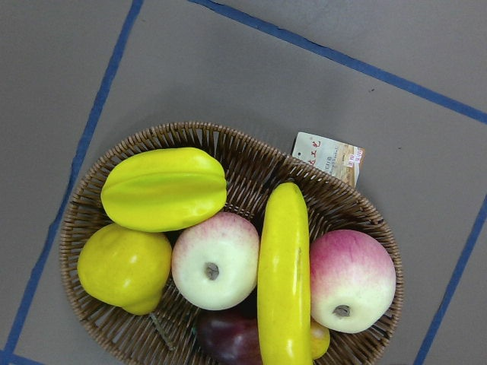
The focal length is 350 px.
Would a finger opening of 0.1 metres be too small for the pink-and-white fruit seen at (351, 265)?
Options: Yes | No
No
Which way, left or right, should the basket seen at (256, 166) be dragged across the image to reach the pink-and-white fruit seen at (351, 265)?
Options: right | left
right
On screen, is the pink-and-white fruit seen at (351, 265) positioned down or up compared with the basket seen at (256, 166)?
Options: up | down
down
